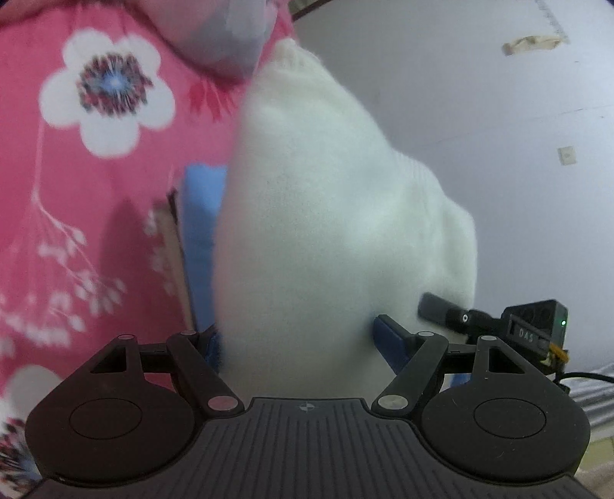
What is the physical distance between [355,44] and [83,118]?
65.20 inches

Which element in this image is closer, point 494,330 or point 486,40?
point 494,330

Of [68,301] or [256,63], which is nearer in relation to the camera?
[68,301]

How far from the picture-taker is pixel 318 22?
57.44 inches

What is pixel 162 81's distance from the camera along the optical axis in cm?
38.2

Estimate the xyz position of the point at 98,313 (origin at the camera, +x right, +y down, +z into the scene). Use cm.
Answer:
(-25.0, 6.8, 27.0)

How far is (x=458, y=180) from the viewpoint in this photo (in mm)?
1236

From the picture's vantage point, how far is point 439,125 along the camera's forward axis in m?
1.228

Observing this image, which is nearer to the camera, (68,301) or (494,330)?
(494,330)

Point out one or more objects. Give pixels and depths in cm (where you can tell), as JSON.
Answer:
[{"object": "pink flowered bedsheet", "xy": [96, 192], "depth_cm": 29.1}, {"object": "fluffy white sweater", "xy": [326, 215]}, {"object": "white wall", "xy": [499, 154], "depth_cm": 107.3}]

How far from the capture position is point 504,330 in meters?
0.158

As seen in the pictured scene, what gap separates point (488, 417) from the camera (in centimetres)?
5.1

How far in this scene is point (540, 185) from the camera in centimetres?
96.6

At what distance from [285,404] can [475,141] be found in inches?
57.97

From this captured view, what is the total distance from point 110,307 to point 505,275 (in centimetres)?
149.6

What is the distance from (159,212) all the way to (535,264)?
1466mm

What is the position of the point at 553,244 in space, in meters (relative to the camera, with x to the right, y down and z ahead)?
(1.138, -0.057, 0.967)

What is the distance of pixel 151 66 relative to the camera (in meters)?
0.362
